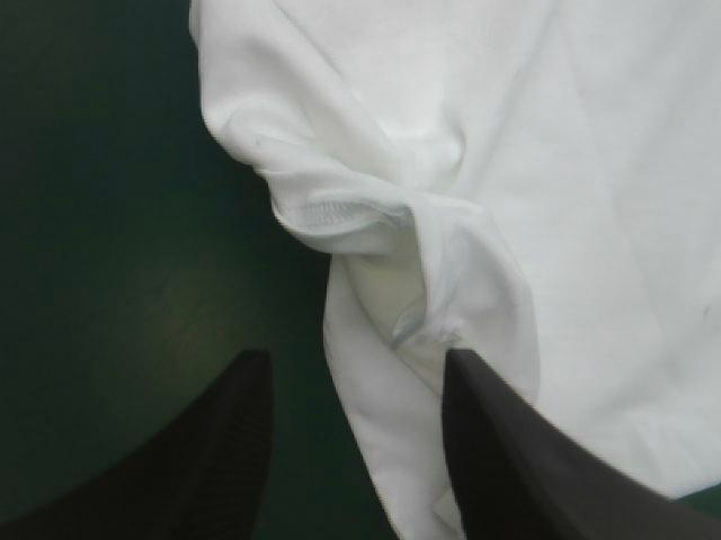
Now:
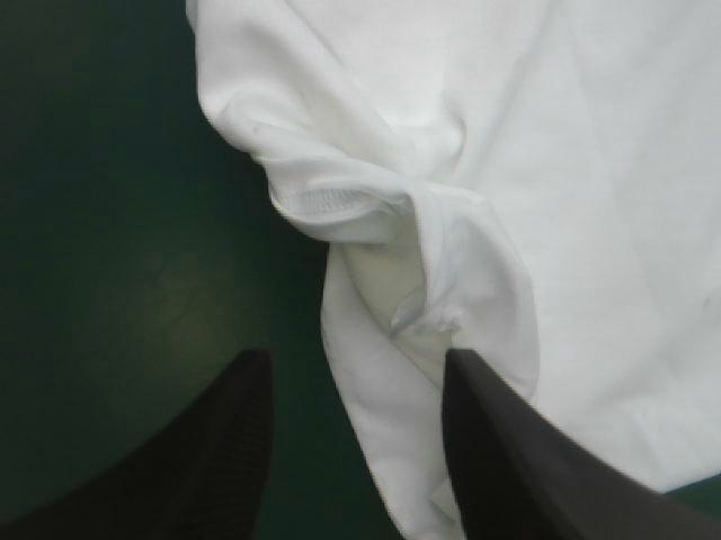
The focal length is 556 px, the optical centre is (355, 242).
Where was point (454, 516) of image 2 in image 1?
[456, 526]
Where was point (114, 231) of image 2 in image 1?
[118, 242]
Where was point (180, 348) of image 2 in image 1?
[183, 358]
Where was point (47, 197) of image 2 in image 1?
[52, 209]
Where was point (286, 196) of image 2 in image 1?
[288, 208]
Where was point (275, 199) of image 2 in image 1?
[277, 211]
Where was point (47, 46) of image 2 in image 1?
[53, 61]
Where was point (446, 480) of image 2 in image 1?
[448, 489]
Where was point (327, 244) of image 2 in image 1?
[328, 256]
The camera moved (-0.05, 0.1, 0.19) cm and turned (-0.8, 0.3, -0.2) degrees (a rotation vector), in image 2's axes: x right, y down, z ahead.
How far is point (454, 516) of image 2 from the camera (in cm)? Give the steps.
In image 1: (456, 526)
Lens distortion: small
Corrected for the turn = (456, 526) rotated by (0.8, -0.3, 0.2) degrees = (451, 516)
Shift in x = 451 − 454 = -3 px, too small to triangulate
Depth by eye ≈ 20.8 cm
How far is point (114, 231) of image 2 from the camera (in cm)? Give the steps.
In image 1: (118, 242)
Lens distortion: small
Corrected for the turn = (118, 242) rotated by (0.8, -0.3, 0.2) degrees = (115, 233)
Shift in y = 233 − 231 = 2 px, too small to triangulate
Depth by eye ≈ 21.3 cm
